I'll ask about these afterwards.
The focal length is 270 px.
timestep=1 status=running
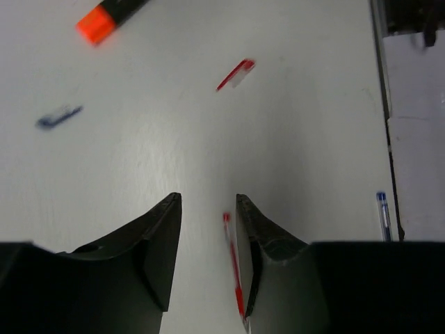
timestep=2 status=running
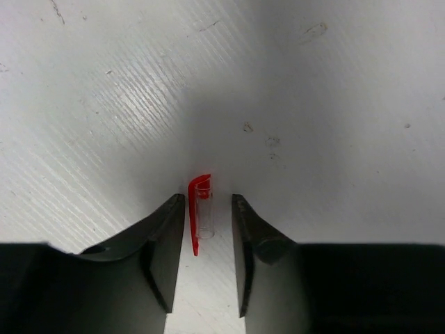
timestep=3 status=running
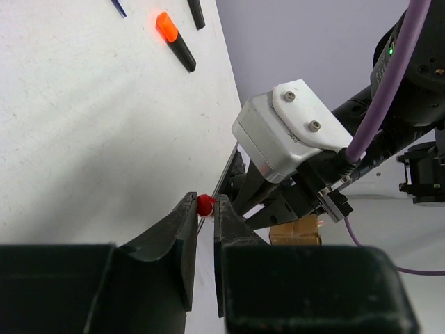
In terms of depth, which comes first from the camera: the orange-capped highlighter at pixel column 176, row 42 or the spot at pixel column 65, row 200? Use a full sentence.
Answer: Between the orange-capped highlighter at pixel column 176, row 42 and the spot at pixel column 65, row 200, the one that comes first in depth is the spot at pixel column 65, row 200.
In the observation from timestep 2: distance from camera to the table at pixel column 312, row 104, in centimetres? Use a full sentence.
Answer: The table at pixel column 312, row 104 lies at roughly 13.3 centimeters from the camera.
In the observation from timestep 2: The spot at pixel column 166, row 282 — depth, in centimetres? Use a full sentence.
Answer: Looking through the camera, the spot at pixel column 166, row 282 is about 9.0 centimeters away.
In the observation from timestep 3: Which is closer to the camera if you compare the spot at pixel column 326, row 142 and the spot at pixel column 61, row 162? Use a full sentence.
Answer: Of the spot at pixel column 326, row 142 and the spot at pixel column 61, row 162, the one in front from the camera's view is the spot at pixel column 326, row 142.
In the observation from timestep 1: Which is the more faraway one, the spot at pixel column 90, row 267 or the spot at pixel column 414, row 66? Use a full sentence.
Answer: From the camera's viewpoint, the farther of the spot at pixel column 90, row 267 and the spot at pixel column 414, row 66 is the spot at pixel column 414, row 66.
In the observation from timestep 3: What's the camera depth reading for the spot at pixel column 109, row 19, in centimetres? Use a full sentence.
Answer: Relative to the camera, the spot at pixel column 109, row 19 sits at a depth of 30.9 centimeters.
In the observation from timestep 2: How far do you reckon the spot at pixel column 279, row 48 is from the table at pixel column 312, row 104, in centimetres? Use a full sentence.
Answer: The distance from the spot at pixel column 279, row 48 to the table at pixel column 312, row 104 is 3.1 centimeters.
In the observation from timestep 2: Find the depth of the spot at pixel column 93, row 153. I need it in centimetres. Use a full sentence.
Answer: Relative to the camera, the spot at pixel column 93, row 153 sits at a depth of 14.2 centimeters.
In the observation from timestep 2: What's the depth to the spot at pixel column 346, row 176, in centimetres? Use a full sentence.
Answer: The spot at pixel column 346, row 176 is at a depth of 14.6 centimeters.
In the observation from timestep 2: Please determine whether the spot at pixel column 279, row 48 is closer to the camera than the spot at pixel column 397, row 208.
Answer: yes
